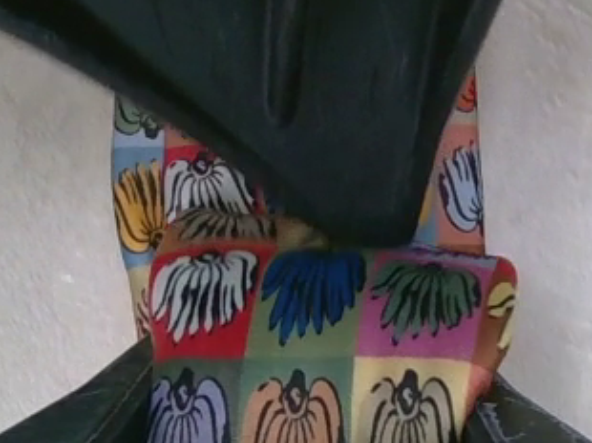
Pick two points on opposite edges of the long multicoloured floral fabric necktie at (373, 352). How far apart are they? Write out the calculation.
Physical size ≈ 4.8 cm
Edges: (155, 367), (509, 344)
Apparent size = √((509 − 155)² + (367 − 344)²) = 355 px
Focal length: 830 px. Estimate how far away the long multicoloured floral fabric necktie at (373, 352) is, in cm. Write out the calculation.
Depth = focal length × physical size / apparent size = 830 × 4.8 / 355 = 11.2 cm
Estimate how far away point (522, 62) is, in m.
0.168
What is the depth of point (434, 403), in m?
0.102
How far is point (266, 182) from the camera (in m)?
0.118
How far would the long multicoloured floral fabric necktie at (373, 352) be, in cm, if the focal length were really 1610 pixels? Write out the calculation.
Depth = focal length × physical size / apparent size = 1610 × 4.8 / 355 = 21.8 cm
